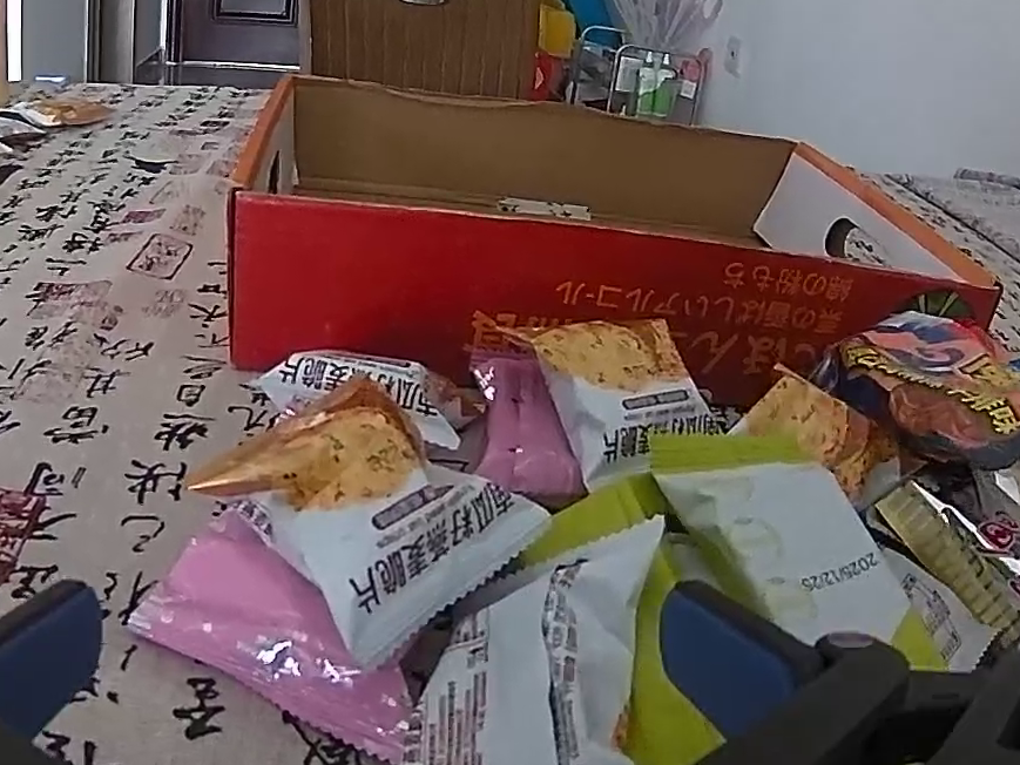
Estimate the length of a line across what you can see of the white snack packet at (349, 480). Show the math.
True size ≈ 6.0 cm
Edge pixels: (289, 416), (461, 597)
Apparent size = √((461 - 289)² + (597 - 416)²) = 250 px
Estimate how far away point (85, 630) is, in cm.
12.3
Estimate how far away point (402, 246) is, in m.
0.303
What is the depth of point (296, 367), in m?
0.267
